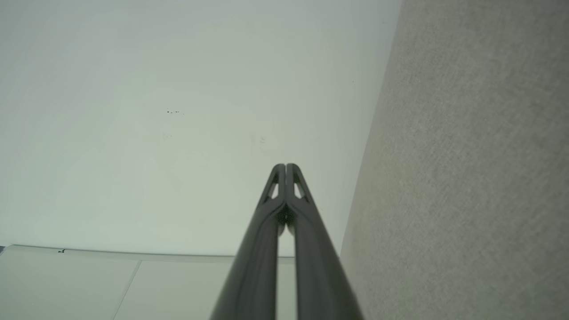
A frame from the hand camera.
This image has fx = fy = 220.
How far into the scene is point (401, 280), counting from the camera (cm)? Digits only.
25.9
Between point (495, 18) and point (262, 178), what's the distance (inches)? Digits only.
26.3
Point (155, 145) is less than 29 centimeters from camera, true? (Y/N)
N
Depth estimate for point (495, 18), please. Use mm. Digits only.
137
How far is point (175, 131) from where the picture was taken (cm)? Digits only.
66.2
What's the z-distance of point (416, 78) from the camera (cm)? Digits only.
23.4
